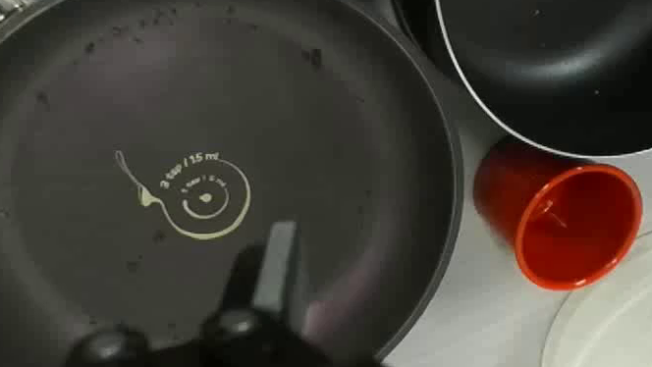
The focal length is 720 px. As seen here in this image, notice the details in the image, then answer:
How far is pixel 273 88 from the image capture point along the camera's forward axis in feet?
1.51

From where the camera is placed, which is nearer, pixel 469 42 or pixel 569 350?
pixel 469 42

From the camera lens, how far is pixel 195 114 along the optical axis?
45.7cm

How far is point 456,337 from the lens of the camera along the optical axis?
1.909 feet

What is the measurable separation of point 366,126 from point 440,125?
0.07 metres

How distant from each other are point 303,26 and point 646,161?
29.6 cm

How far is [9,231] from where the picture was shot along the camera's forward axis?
1.482 feet

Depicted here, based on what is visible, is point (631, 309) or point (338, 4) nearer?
point (338, 4)

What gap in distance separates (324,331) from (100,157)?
203 mm

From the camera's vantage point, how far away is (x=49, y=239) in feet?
1.53

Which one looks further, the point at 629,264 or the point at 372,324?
the point at 629,264

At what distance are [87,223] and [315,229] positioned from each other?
15.0cm

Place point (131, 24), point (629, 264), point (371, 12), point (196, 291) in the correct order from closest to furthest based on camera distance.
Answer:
point (371, 12)
point (131, 24)
point (196, 291)
point (629, 264)

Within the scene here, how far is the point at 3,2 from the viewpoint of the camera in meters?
0.36

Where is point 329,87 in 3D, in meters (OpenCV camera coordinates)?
(0.002, -0.062, 0.467)

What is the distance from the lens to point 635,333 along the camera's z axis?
588 millimetres

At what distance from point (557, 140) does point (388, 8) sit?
13.5cm

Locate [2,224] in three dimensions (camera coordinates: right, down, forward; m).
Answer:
(-0.195, 0.024, 0.448)

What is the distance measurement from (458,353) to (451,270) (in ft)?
0.27

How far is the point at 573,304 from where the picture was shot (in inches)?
22.99

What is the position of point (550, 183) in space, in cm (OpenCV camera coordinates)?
(14.3, 0.0, 45.1)

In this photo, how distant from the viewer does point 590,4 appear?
0.49 meters

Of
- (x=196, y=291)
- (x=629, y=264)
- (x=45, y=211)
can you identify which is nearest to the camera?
(x=45, y=211)
